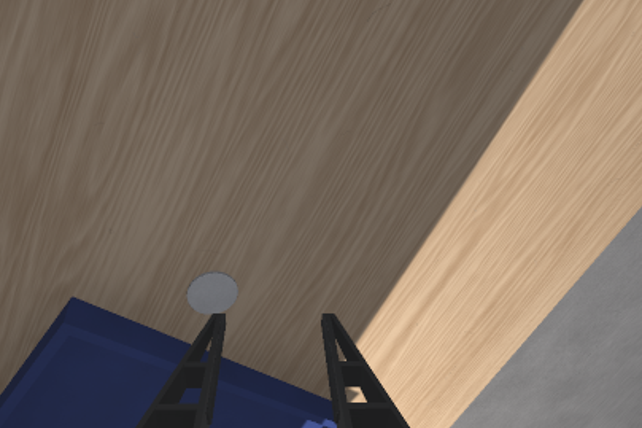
The vertical component of the tray at (x=94, y=425)'s offset from the gripper axis, in the wrist image, is 3.4 inches down.
Straight-line range from the fingertips to the coin at (x=212, y=293): 1.9 inches.
The horizontal offset in the image from the tool tip to the tray at (x=94, y=425) is 3.6 inches to the left.
Measured sideways from the fingers, the position of point (x=591, y=245) is 7.5 inches to the right.
Along the gripper's pointing direction, the tray at (x=94, y=425) lies ahead of the fingertips by 0.6 inches.
